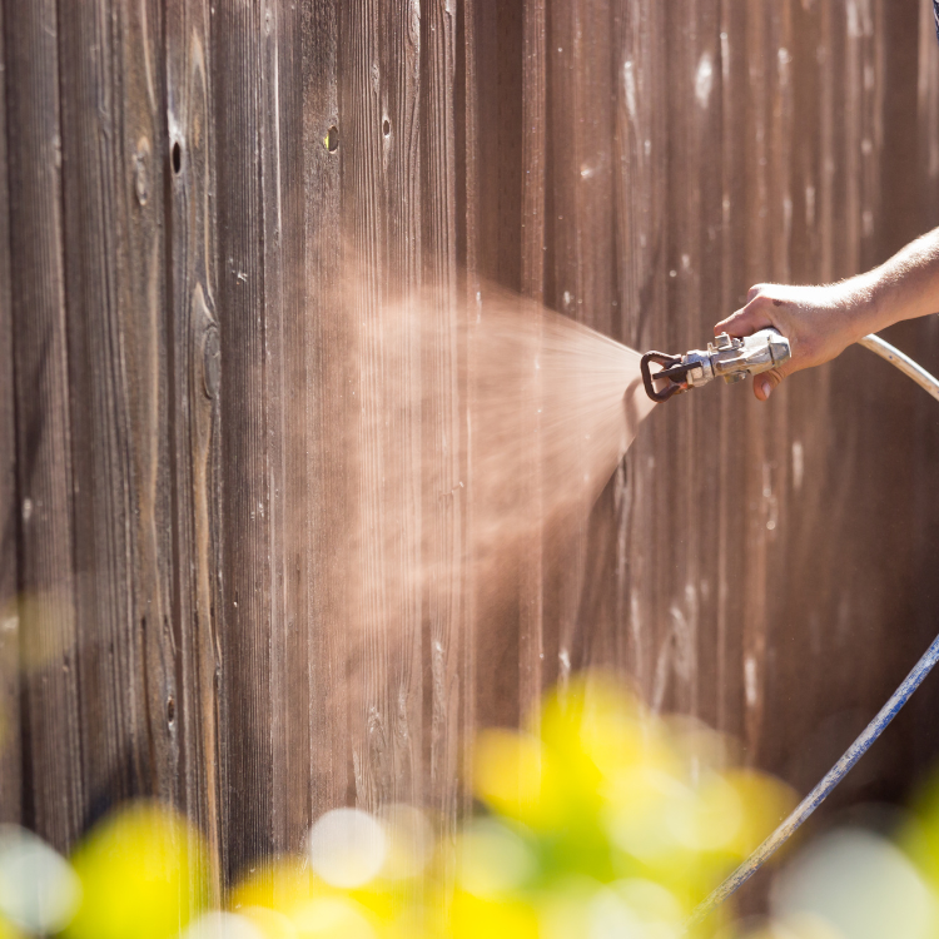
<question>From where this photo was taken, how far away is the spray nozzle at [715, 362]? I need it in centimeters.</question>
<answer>105.3 centimeters</answer>
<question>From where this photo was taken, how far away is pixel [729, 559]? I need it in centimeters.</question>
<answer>148.7 centimeters</answer>
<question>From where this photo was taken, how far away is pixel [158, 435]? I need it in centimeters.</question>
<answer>91.6 centimeters</answer>
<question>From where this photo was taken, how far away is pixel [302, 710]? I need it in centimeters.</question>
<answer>106.5 centimeters</answer>
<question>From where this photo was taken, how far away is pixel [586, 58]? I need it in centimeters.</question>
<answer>129.2 centimeters</answer>
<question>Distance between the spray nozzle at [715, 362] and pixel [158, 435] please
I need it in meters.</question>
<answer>0.524 meters</answer>
